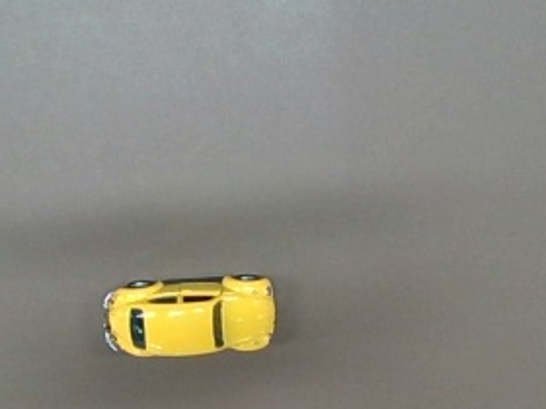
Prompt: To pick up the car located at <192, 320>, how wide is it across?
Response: about 4.7 centimeters

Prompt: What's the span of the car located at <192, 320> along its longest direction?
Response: about 10.9 centimeters

